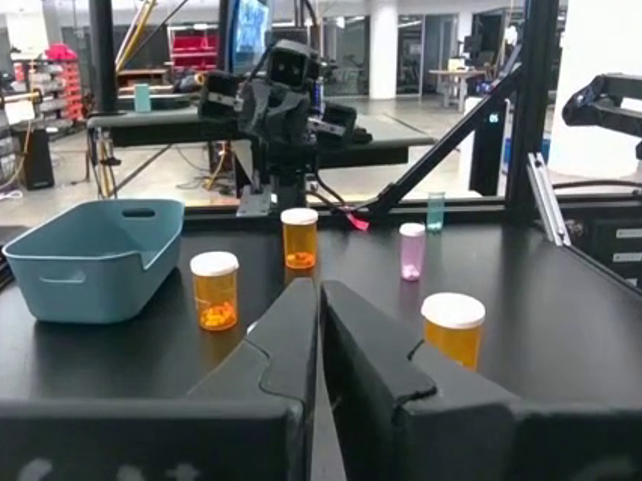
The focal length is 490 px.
Operator: What translation, sideways and vertical only, points the jaws at the white cap at [452, 309], in cm?
Robot: right 14.7 cm and down 17.2 cm
Operator: What is the depth gap between the gripper fingertips and the white cap at [452, 309], along the approach direction only, in cm?
Robot: around 28.2 cm
